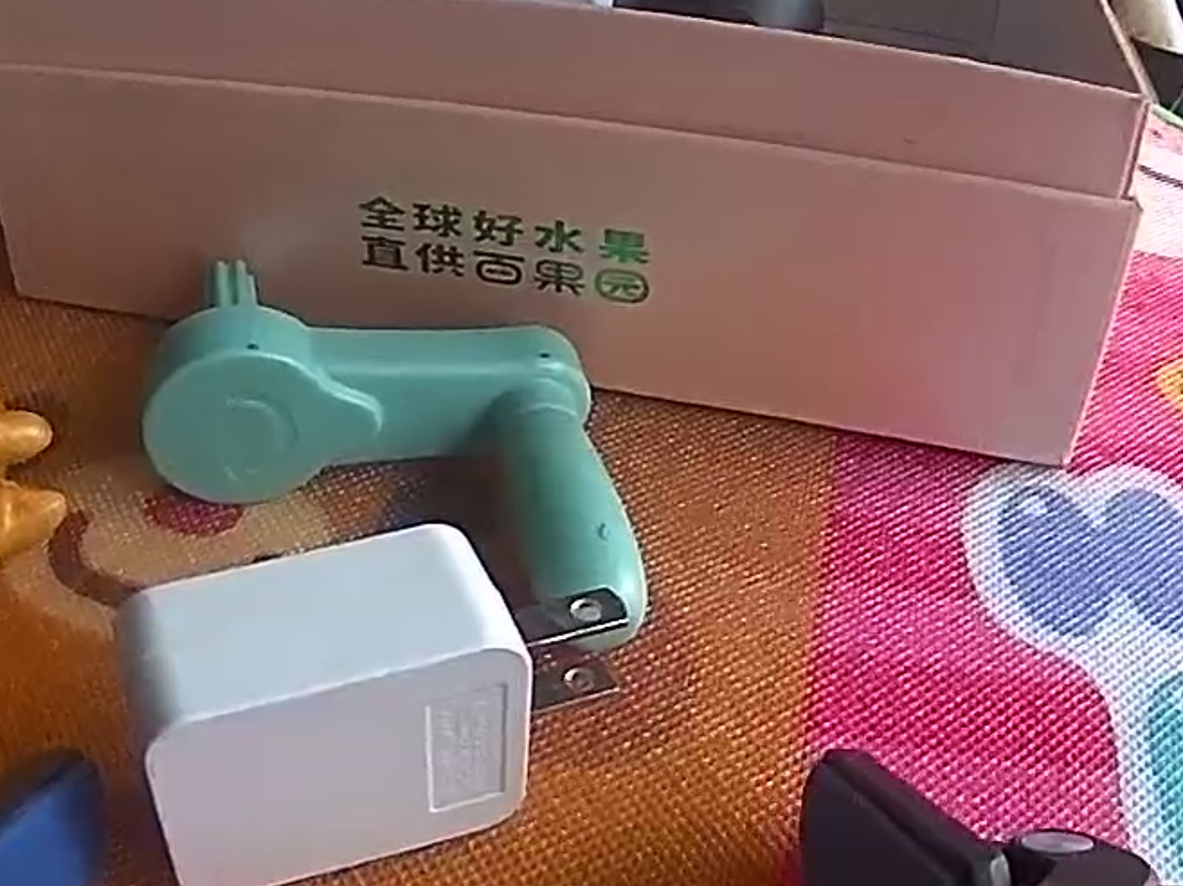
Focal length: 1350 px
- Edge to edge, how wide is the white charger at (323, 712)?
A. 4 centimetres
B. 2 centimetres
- A
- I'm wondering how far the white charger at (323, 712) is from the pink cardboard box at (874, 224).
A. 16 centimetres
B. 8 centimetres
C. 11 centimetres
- C
